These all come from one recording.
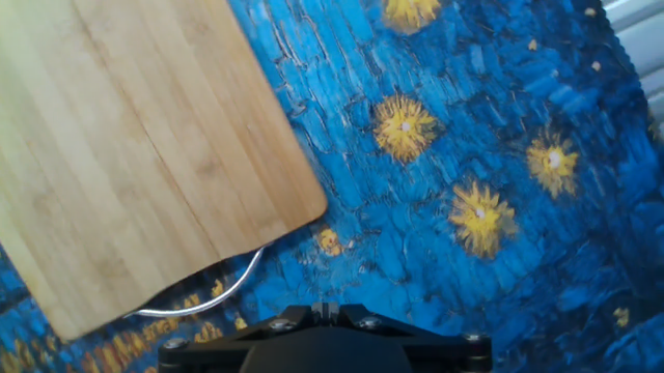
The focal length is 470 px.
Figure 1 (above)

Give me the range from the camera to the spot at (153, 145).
34.7 cm

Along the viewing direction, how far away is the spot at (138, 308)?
36.4 cm

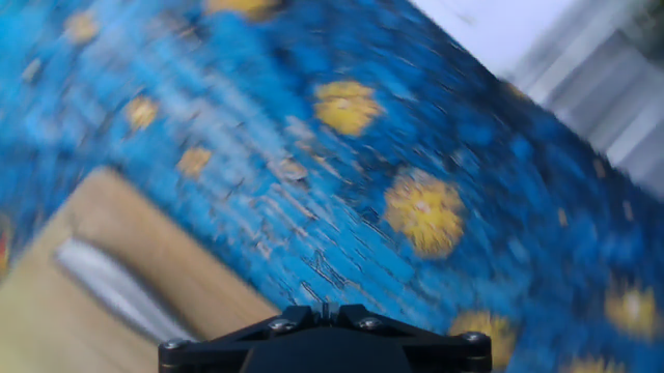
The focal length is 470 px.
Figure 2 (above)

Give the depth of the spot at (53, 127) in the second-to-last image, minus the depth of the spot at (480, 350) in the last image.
22.8 cm

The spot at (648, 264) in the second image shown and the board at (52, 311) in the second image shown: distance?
44.4 cm

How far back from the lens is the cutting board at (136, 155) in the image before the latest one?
34.7 cm

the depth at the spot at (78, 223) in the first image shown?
35.3 cm

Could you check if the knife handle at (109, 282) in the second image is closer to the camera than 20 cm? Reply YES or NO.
NO

